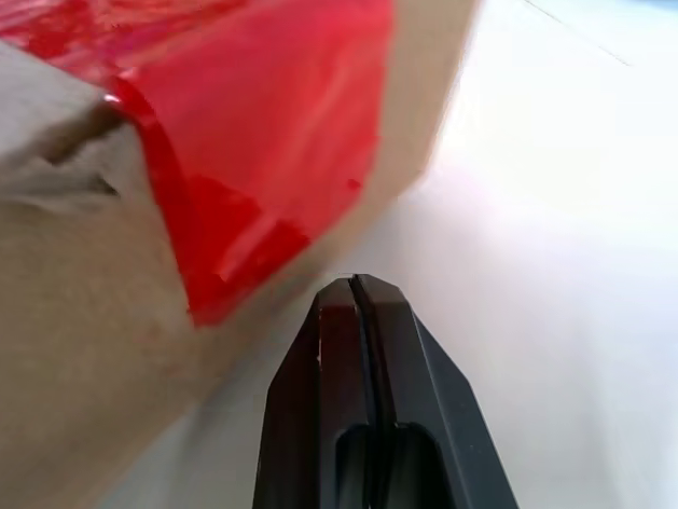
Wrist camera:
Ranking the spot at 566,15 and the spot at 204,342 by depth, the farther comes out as the spot at 566,15.
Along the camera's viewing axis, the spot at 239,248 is 68 mm out.
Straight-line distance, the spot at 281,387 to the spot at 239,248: 23 mm.
